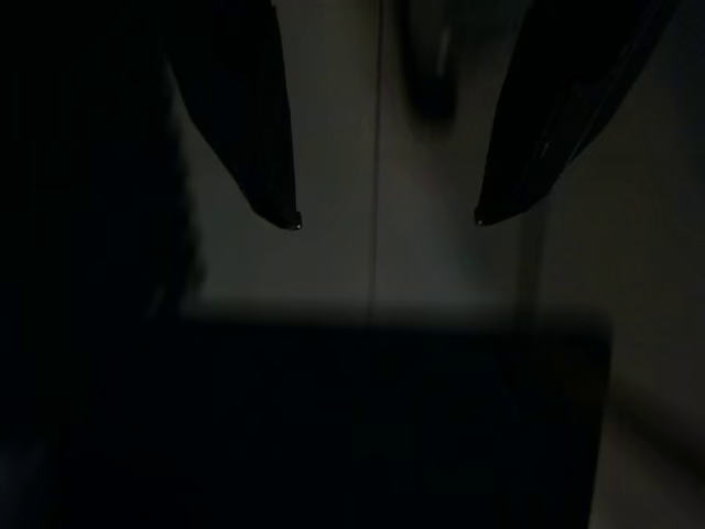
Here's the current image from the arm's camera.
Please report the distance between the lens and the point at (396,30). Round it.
25 inches
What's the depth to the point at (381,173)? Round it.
27 inches
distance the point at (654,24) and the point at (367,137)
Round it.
25 inches
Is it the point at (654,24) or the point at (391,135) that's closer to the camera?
the point at (654,24)
